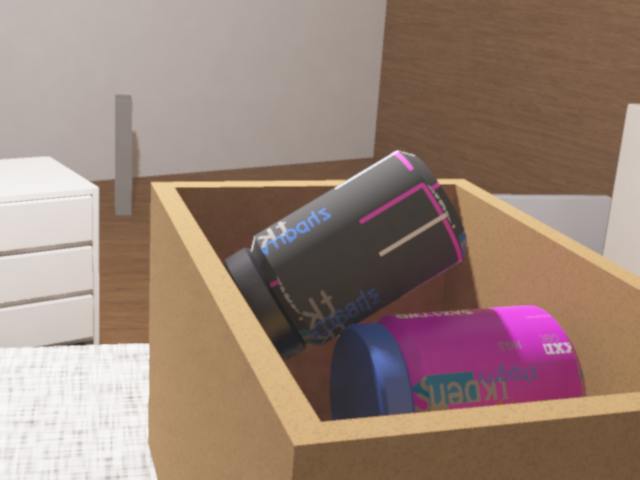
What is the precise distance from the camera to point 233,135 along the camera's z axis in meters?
4.153

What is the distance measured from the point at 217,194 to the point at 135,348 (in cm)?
22.9

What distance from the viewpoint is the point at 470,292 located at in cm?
56.4

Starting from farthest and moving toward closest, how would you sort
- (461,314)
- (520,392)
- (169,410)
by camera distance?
(169,410) → (461,314) → (520,392)

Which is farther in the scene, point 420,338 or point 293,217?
point 293,217

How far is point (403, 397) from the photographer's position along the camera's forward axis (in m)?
0.393

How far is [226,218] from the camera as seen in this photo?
54.0 centimetres

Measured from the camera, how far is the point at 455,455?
0.279m

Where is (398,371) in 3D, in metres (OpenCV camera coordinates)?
(0.034, 0.057, 0.397)

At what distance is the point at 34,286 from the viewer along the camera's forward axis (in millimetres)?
1729

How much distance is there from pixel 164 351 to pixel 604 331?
0.751 ft

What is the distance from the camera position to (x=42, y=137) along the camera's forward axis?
365.7 centimetres

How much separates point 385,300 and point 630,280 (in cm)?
11.3

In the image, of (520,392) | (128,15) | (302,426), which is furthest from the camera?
(128,15)

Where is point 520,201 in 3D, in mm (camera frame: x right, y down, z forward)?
(673, -129, 3090)

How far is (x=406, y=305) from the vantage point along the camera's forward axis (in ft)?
1.954

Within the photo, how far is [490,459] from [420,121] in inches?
161.79

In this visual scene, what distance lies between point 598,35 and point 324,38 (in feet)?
4.377

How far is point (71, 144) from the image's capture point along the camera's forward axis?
3.733 metres

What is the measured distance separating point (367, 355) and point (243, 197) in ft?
0.546

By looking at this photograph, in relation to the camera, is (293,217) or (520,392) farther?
(293,217)

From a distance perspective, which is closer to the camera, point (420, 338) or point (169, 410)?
point (420, 338)

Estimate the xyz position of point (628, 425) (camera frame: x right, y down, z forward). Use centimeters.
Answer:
(9.9, 6.0, 29.7)
